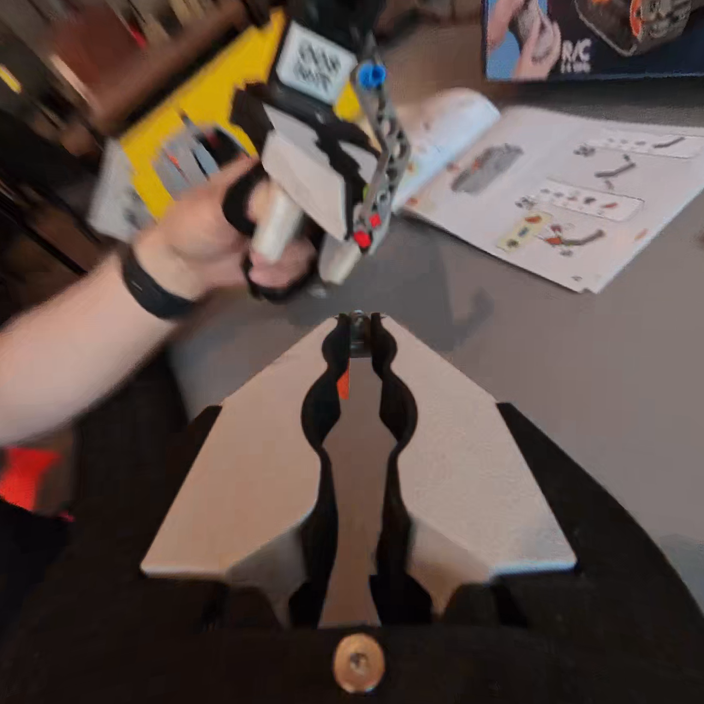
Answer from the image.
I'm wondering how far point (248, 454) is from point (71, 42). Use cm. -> 301.5 centimetres
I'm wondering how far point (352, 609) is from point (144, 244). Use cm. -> 25.9 centimetres
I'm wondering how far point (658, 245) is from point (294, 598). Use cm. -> 24.6 centimetres
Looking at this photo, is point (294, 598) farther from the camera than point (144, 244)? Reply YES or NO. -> NO
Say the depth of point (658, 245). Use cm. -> 21.5 centimetres
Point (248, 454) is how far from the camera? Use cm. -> 8.3 centimetres
